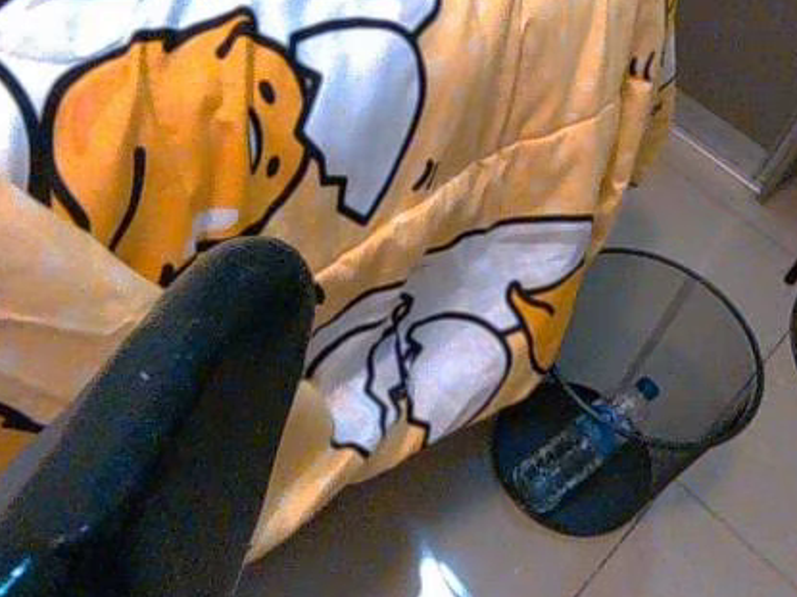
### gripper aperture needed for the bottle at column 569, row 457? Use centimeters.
5.5 centimetres

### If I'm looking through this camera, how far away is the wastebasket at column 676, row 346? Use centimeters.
89.4 centimetres

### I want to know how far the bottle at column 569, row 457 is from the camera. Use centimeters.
88.5 centimetres

